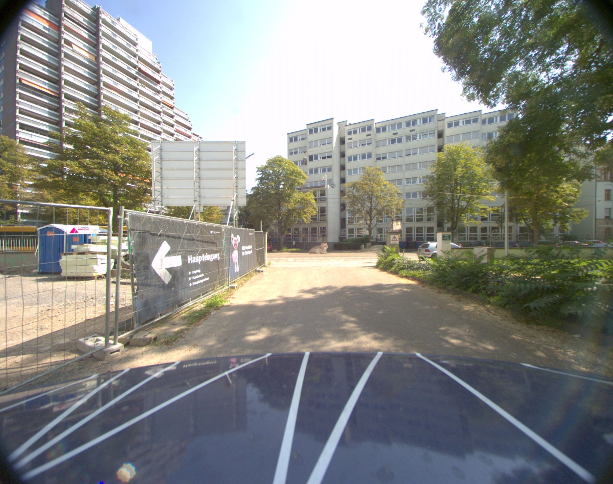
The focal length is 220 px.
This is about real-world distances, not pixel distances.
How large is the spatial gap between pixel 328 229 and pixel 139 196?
2879 cm

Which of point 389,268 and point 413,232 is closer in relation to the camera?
point 389,268

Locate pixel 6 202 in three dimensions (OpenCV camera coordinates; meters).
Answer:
(-23.53, -3.29, 16.80)

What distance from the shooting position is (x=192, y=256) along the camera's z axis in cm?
476

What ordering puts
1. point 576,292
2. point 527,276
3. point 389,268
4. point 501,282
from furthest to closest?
1. point 389,268
2. point 501,282
3. point 527,276
4. point 576,292

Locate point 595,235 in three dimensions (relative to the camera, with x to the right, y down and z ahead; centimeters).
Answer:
(5314, -159, 3977)

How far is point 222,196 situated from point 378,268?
29.8ft

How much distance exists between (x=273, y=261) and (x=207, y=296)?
1296 centimetres

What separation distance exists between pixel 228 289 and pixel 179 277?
268 centimetres

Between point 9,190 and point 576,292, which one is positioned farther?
point 9,190

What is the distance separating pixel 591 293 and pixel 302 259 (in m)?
16.9

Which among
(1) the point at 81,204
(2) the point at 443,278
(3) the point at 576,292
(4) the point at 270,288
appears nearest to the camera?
(3) the point at 576,292

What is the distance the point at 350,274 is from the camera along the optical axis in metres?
10.2

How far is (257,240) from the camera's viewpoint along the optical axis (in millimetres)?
11863

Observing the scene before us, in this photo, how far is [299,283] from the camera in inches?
321

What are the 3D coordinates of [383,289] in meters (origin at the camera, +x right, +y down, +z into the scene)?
(2.48, 1.48, 7.09)

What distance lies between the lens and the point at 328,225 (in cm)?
3938

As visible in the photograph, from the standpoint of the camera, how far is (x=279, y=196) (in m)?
29.2

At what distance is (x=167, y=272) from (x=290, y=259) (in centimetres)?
1573

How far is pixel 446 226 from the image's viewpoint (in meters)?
42.3

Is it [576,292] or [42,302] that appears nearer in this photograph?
[576,292]

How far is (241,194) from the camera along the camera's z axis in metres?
11.6

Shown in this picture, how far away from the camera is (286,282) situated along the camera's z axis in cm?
850
